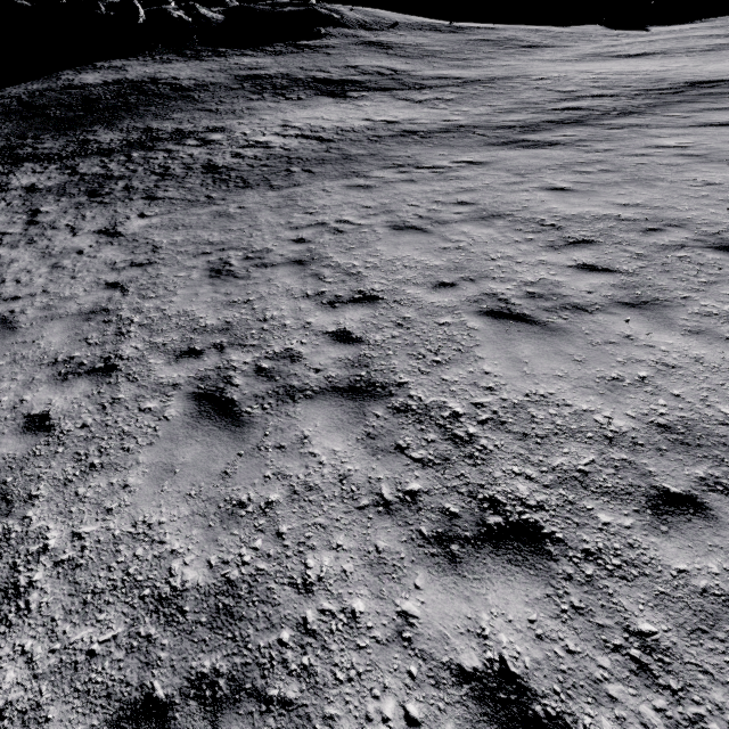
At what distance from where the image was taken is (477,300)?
5559mm

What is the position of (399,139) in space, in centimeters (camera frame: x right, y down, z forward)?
(151, -975, 1580)

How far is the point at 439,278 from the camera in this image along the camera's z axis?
6223mm

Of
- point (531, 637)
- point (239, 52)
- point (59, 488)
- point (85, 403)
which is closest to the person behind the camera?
point (531, 637)

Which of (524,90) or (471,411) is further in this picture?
(524,90)

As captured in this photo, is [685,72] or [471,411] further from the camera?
[685,72]

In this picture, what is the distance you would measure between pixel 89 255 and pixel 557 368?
1115 cm

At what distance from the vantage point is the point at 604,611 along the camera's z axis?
244cm

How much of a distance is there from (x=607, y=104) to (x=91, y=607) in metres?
24.0

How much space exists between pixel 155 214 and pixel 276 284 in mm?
7687

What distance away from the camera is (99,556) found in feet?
10.5

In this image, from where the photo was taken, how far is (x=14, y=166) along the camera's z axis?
19125 millimetres

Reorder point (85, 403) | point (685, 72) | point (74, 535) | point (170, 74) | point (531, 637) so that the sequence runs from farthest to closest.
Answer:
point (170, 74) → point (685, 72) → point (85, 403) → point (74, 535) → point (531, 637)

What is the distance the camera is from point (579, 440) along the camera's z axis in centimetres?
347

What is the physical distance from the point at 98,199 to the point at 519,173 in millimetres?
14728

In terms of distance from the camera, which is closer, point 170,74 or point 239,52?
point 170,74

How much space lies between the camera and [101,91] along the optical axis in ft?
98.0

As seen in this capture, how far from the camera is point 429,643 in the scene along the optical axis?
2436 millimetres

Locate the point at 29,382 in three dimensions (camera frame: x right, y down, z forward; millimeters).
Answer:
(-5008, 264, 5441)

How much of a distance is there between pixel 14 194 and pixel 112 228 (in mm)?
9188

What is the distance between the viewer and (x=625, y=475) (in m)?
3.14

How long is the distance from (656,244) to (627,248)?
0.51m

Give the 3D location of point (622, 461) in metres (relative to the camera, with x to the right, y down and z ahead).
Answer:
(2.30, 0.87, 3.25)
